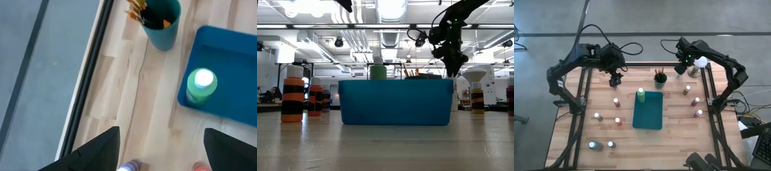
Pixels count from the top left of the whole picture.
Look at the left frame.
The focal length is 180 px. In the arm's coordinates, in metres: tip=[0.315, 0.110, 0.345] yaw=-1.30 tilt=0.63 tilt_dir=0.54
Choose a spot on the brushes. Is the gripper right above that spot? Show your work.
Brushes: at (136, 8)
Going straight down, the gripper lands at: (178, 146)
Gap right in the picture ≈ -0.066 m
Gap up in the picture ≈ 0.257 m
Picture right, in the arm's axes = (cos(yaw), sin(yaw)) = (cos(-1.30), sin(-1.30)) = (0.267, -0.964)
Picture up, in the arm's axes = (-sin(yaw), cos(yaw)) = (0.964, 0.267)
Move = gap right × picture right + gap up × picture up = -0.066 × (0.267, -0.964) + 0.257 × (0.964, 0.267) = (0.230, 0.132) m
New position = tip + move = (0.315, 0.110) + (0.230, 0.132) = (0.545, 0.242) m
Length of the move = √(0.230² + 0.132²) = 0.265 m
Lined up (within 0.02 m)? 0.265 ≥ 0.02, so no
